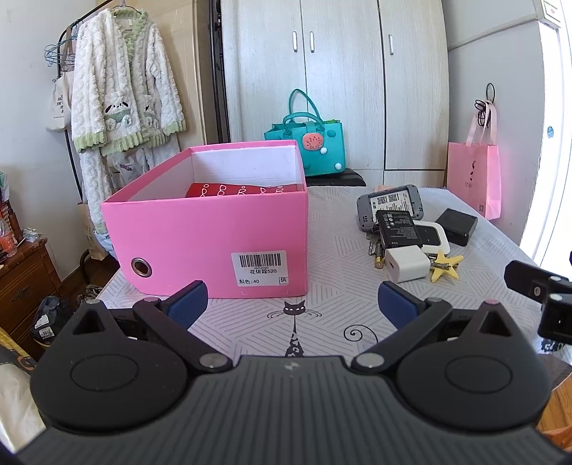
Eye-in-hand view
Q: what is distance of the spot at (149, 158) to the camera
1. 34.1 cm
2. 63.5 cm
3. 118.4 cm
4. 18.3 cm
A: 3.
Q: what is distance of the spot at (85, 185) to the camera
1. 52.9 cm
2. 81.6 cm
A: 2.
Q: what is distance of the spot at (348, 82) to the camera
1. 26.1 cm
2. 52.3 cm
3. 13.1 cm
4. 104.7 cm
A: 4.
